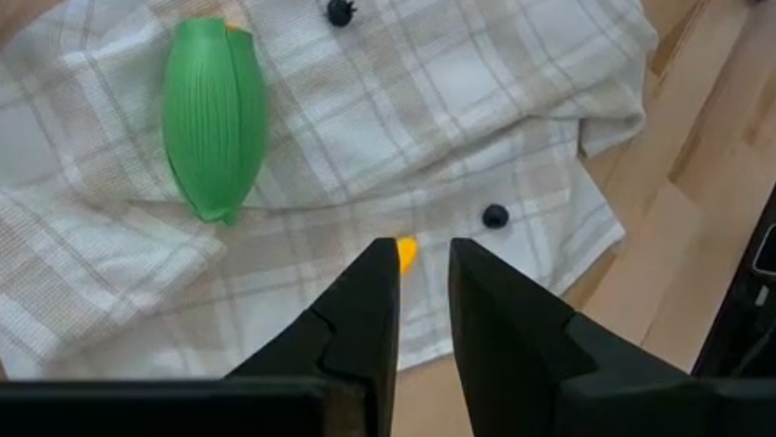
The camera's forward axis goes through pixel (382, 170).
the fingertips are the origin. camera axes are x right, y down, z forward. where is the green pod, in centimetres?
(-8.0, -4.1, 13.0)
